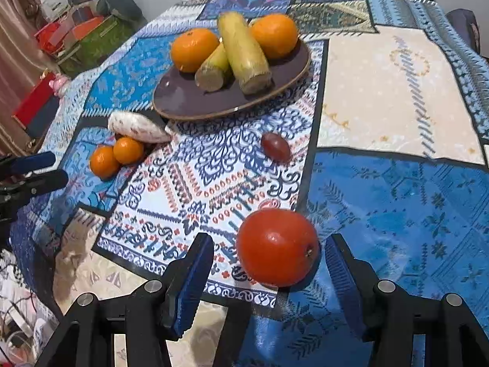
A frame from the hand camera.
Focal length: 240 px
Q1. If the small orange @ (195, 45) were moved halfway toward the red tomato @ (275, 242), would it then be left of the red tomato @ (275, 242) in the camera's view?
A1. yes

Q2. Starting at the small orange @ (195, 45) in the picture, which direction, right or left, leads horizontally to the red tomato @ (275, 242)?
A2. right

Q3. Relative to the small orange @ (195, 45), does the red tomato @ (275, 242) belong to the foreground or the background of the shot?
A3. the foreground

